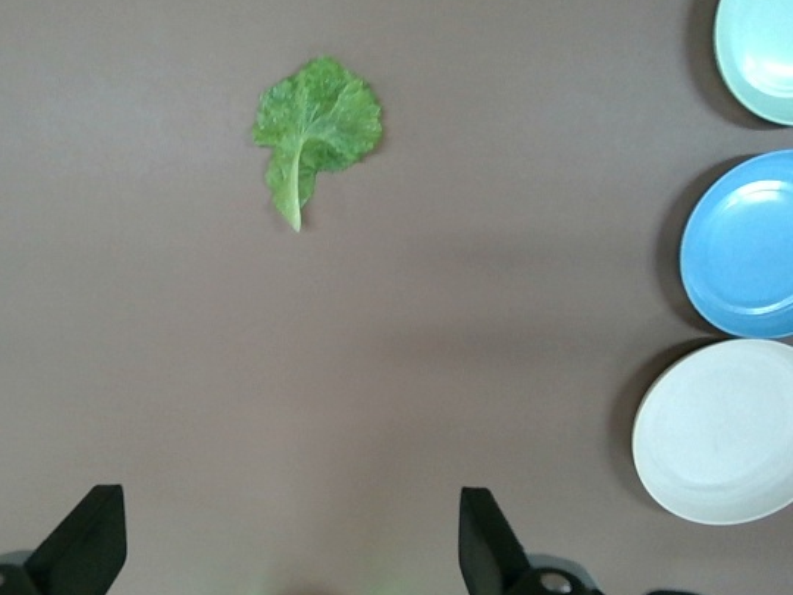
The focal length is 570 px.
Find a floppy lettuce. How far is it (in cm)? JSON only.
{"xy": [317, 118], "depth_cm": 57.8}
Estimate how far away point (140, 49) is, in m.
0.581
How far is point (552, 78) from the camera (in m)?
0.578
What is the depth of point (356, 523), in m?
0.699
